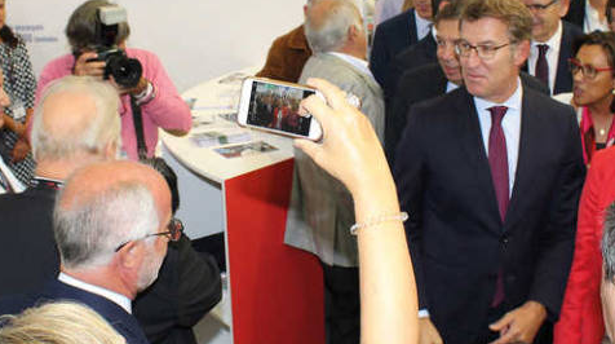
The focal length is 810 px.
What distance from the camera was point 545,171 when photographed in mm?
2522

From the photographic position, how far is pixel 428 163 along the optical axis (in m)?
2.52

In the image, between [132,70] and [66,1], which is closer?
[132,70]

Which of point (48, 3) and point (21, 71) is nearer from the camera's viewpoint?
point (21, 71)

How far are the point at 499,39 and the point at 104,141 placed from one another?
1.22 metres

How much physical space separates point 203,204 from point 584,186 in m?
2.79

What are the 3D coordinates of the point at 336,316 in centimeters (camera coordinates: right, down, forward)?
(12, 61, 350)

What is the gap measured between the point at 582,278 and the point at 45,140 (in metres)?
1.66

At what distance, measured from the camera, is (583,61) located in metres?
3.08

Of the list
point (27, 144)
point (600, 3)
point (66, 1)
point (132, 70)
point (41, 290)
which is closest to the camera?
point (41, 290)

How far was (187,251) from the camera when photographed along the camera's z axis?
2.04 m

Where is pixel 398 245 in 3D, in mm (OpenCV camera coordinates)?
(125, 100, 1126)

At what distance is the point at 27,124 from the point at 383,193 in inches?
116

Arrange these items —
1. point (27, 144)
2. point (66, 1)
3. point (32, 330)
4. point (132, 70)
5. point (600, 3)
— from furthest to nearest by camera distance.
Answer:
point (66, 1) > point (600, 3) > point (27, 144) > point (132, 70) > point (32, 330)

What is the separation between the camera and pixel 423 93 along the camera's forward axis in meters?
3.12

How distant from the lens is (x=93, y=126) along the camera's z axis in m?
2.09

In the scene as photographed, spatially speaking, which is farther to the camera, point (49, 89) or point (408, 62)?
point (408, 62)

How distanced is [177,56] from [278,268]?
2.79 metres

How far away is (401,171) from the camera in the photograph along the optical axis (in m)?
2.55

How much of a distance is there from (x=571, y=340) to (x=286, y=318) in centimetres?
131

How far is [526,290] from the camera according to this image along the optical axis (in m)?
2.62

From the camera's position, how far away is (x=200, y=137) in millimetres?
4105

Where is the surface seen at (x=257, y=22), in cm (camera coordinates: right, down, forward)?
(-35, -106, 563)
